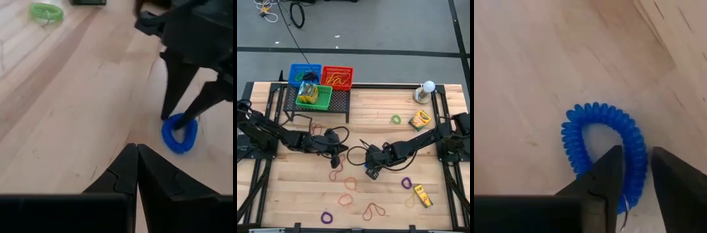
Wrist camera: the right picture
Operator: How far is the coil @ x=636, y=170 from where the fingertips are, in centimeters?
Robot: My estimate: 1.1cm.
